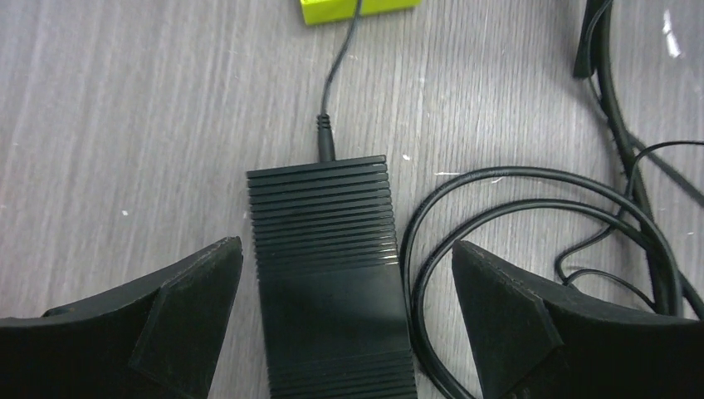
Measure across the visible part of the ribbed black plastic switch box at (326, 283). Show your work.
True size: about 6.2 cm
Opposite edges: (260, 291), (399, 276)
Size in the image = sqrt((399 - 260)^2 + (291 - 276)^2) = 140 px
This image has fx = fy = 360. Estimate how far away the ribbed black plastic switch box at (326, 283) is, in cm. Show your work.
Depth = focal length * true size / size in the image = 360 * 6.2 / 140 = 15.9 cm
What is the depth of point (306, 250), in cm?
16.0
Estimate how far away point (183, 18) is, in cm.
19.7
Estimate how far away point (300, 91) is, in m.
0.194
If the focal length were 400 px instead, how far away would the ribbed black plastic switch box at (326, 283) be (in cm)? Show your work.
Depth = focal length * true size / size in the image = 400 * 6.2 / 140 = 17.7 cm
